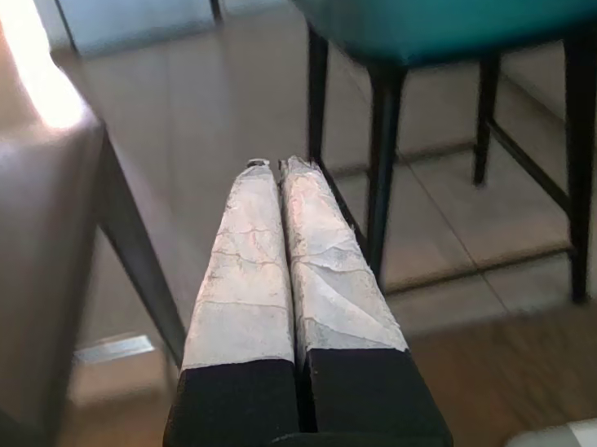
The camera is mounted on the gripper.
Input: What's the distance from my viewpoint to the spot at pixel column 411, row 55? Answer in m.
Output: Roughly 0.65 m.
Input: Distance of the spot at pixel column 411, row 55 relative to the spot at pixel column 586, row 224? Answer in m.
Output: Roughly 0.50 m.
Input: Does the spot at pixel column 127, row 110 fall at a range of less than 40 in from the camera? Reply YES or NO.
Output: NO.
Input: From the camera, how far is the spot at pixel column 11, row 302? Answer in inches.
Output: Roughly 14 in.
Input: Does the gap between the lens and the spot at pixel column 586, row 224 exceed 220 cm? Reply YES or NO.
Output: NO.
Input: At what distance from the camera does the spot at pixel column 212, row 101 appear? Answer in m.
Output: Roughly 1.81 m.
